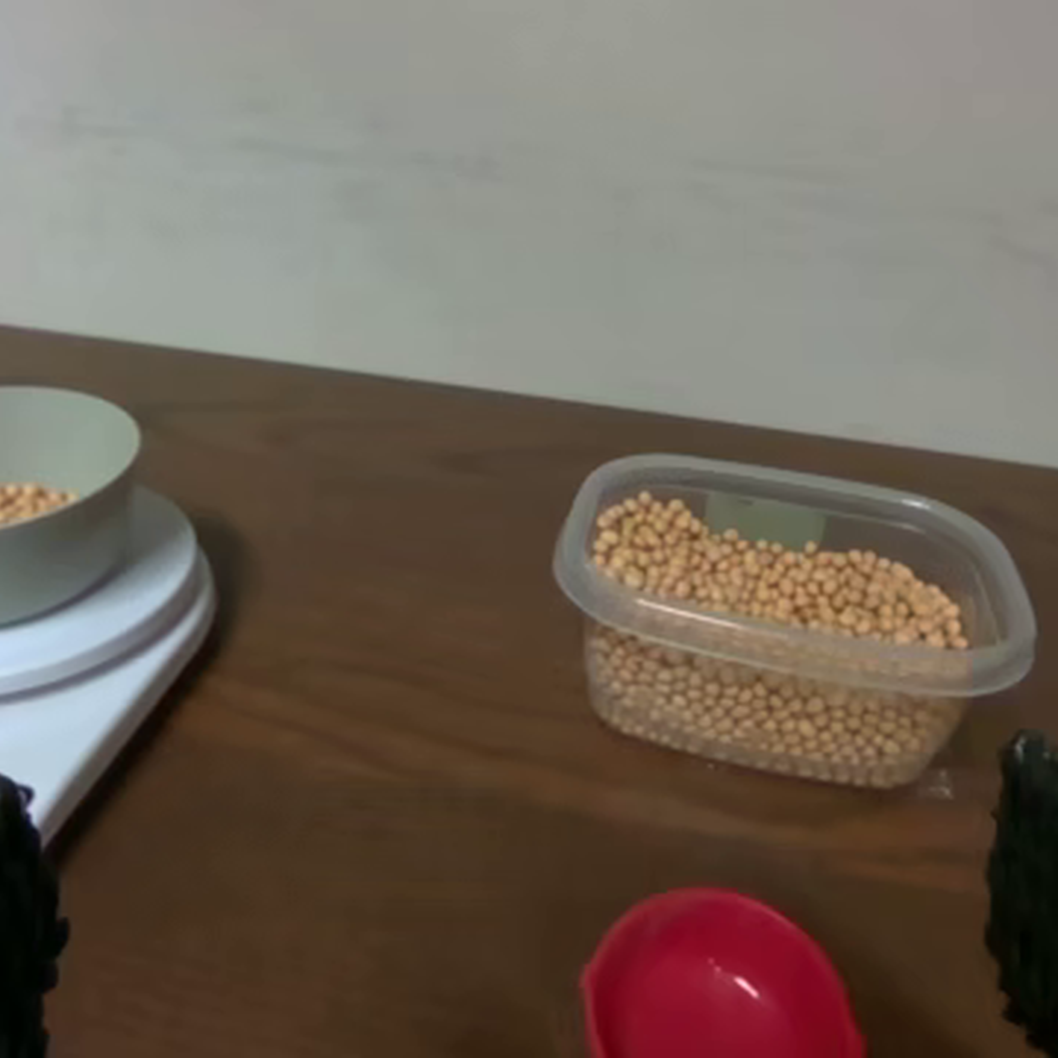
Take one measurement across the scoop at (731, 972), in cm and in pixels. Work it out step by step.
True span ≈ 6.2 cm
Opposite edges: (586, 972), (833, 972)
Span in the image = 833 − 586 = 247 px
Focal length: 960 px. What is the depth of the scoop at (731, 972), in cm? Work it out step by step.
Distance = focal length × true span / span in the image = 960 × 6.2 / 247 = 24.1 cm
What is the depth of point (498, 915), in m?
0.288
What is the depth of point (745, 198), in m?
0.546
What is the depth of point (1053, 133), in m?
0.501
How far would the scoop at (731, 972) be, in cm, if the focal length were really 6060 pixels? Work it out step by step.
Distance = focal length × true span / span in the image = 6060 × 6.2 / 247 = 152.1 cm
